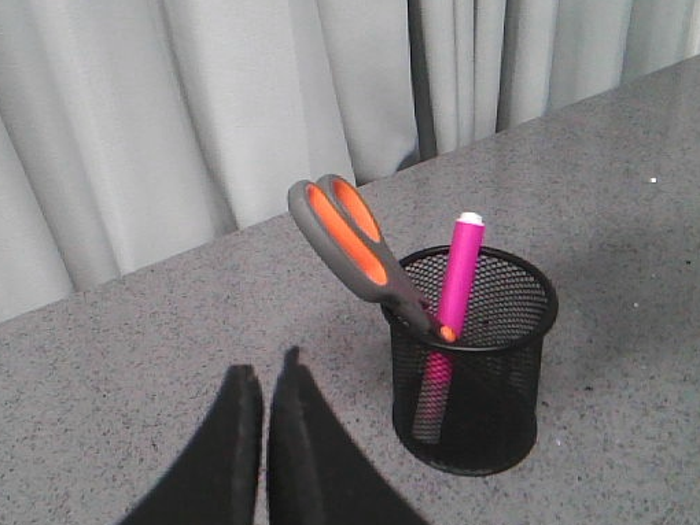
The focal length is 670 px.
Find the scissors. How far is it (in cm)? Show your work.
Position in the image: (331, 214)
Edge pixels: (310, 182), (400, 317)
Size in pixels = sqrt((400 - 310)^2 + (317 - 182)^2) = 162 px
Real size: about 8.2 cm
Distance from the camera = focal length * real size / size in pixels = 670 * 8.2 / 162 = 33.9 cm
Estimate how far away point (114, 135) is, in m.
0.511
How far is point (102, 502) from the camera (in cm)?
38.6
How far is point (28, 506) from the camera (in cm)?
38.8
